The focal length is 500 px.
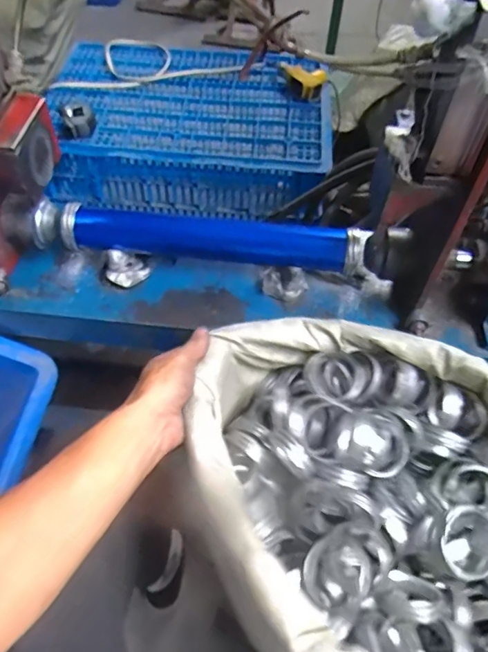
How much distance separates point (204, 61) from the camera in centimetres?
120.5

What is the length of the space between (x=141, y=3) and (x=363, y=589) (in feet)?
8.202

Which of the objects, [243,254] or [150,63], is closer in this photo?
[243,254]

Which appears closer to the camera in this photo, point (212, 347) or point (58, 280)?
point (212, 347)

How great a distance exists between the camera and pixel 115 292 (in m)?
0.615

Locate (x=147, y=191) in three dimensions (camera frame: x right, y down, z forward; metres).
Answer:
(-0.206, -0.288, 1.069)

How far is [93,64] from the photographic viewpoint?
1194 mm

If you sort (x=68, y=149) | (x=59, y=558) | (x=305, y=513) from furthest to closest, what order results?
(x=68, y=149)
(x=305, y=513)
(x=59, y=558)

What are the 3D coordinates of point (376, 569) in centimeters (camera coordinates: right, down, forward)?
(10.9, 20.1, 41.2)

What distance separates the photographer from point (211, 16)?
2123mm

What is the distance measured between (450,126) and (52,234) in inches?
18.28

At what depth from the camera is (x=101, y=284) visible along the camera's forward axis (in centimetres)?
62.4

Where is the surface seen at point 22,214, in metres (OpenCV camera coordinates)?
(-0.262, -0.131, 0.590)

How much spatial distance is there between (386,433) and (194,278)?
30.0 cm

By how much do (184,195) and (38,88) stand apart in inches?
13.55

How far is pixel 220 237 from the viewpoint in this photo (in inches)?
24.67

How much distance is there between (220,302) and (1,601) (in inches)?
15.23

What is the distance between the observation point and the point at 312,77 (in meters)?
1.090

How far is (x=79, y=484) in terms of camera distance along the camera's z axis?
36.8 centimetres

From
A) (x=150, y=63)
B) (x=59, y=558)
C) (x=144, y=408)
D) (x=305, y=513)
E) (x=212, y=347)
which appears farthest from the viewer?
(x=150, y=63)

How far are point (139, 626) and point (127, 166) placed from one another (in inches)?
33.44

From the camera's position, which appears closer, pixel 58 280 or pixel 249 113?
pixel 58 280

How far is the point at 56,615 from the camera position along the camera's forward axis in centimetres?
46.1
